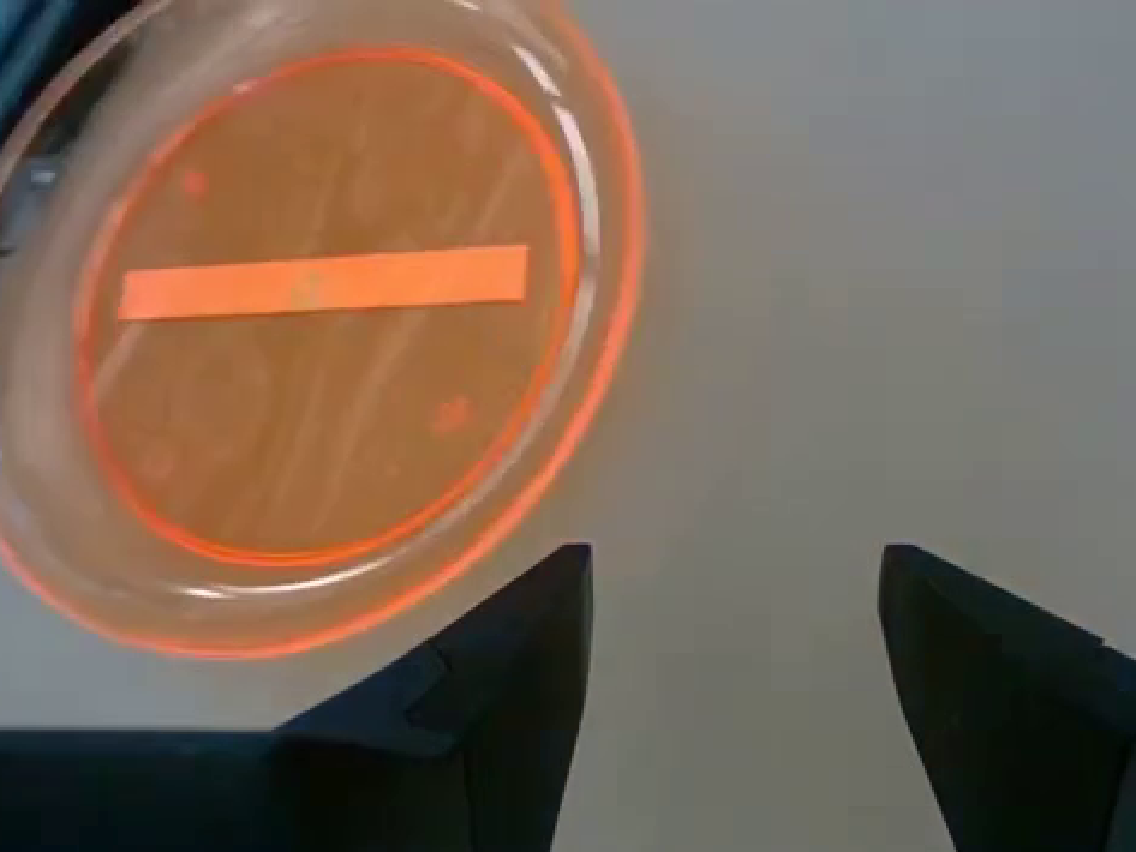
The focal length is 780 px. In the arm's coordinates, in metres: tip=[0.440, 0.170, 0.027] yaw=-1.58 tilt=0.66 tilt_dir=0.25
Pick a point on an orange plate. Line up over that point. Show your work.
Orange plate: pixel (344, 397)
Where the gripper would land: (756, 595)
Error right in the image ≈ -0.086 m
Error up in the image ≈ 0.042 m
Image right, in the arm's axes = (cos(yaw), sin(yaw)) = (cos(-1.58), sin(-1.58)) = (-0.009, -1.000)
Image up, in the arm's axes = (-sin(yaw), cos(yaw)) = (1.000, -0.009)
Move = error right × image right + error up × image up = -0.086 × (-0.009, -1.000) + 0.042 × (1.000, -0.009) = (0.043, 0.086) m
New position = tip + move = (0.440, 0.170) + (0.043, 0.086) = (0.483, 0.256) m
Distance to move = √(0.043² + 0.086²) = 0.096 m
Lined up already (within 0.02 m)? 0.096 ≥ 0.02, so no
